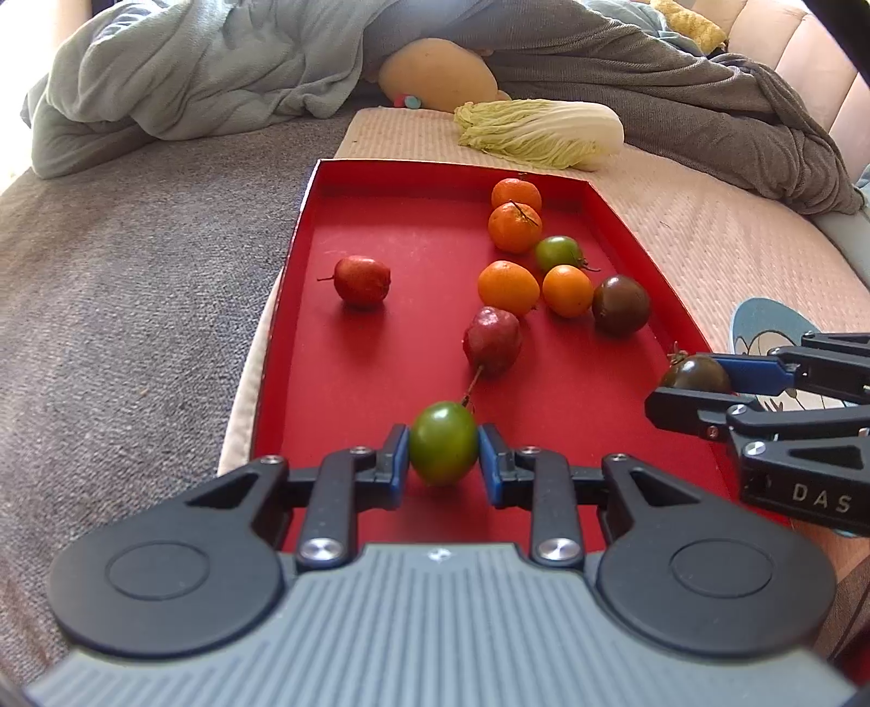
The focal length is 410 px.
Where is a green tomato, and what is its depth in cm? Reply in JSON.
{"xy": [442, 447], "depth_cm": 13.9}
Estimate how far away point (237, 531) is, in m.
0.062
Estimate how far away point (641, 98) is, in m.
0.527
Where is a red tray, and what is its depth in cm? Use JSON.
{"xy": [342, 374], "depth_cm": 19.8}
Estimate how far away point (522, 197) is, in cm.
29.8
